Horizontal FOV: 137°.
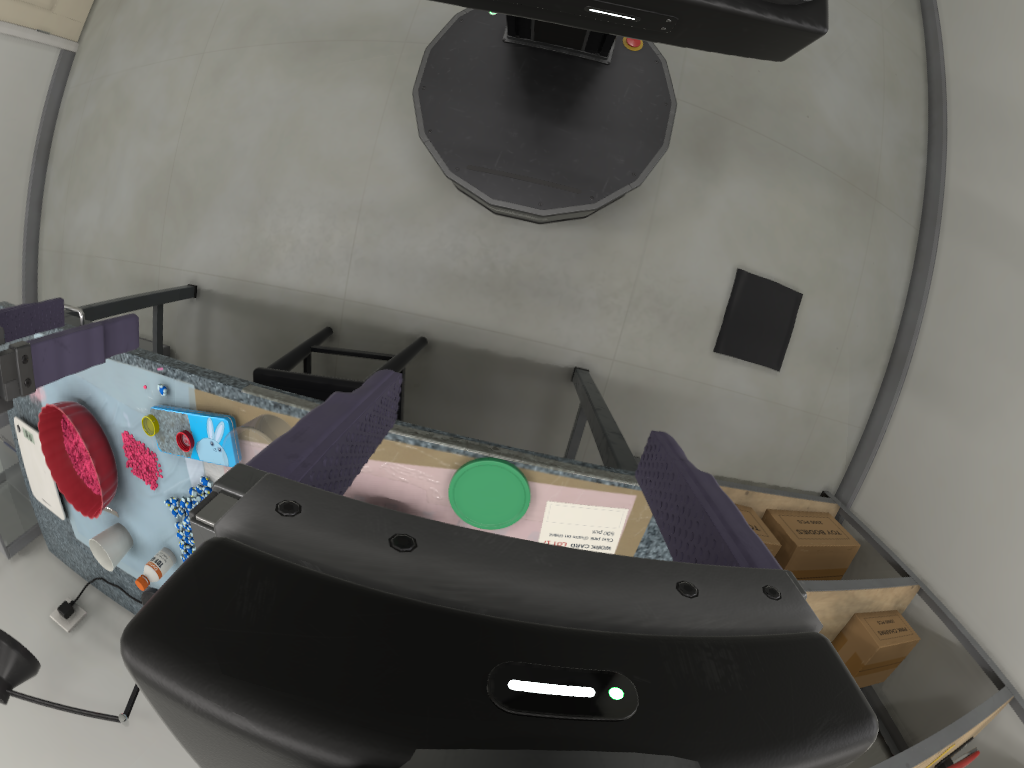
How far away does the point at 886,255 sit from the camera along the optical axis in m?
1.056

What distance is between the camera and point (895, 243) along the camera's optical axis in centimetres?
104.0

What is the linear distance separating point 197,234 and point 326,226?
518 mm

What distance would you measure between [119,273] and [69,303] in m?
0.475

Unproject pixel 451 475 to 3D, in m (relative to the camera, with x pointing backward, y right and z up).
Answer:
(-0.479, -0.069, -0.104)

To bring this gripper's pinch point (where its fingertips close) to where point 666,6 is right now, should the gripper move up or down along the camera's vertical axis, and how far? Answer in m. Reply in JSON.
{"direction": "up", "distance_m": 0.288}

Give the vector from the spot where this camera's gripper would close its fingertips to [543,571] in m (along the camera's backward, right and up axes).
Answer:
(0.119, 0.000, -0.012)

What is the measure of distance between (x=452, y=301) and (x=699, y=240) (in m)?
0.723

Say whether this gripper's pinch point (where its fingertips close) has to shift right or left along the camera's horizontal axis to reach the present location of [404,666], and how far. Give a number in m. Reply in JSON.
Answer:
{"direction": "left", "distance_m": 0.018}

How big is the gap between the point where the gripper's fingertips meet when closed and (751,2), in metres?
0.341

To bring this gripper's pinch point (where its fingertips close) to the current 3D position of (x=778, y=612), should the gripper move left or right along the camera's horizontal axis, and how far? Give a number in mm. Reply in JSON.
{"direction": "right", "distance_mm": 45}

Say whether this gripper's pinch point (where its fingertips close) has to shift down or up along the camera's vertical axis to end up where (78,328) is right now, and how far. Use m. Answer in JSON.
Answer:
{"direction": "up", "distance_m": 0.052}

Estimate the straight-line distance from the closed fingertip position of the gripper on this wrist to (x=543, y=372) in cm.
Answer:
103.7

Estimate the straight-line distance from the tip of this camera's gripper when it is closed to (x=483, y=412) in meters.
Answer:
1.078

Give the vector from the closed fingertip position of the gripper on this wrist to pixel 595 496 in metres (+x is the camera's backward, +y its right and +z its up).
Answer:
(-0.298, 0.092, -0.112)

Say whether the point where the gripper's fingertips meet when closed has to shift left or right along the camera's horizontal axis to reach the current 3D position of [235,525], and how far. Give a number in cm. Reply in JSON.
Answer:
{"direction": "left", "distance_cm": 4.9}

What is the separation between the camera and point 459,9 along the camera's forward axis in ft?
2.969

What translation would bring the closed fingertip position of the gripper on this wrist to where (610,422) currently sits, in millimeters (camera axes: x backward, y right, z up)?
(-634, 187, -56)

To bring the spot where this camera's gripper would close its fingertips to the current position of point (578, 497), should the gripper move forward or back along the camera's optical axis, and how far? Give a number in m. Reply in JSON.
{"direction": "forward", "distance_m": 0.299}

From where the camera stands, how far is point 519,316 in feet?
3.847
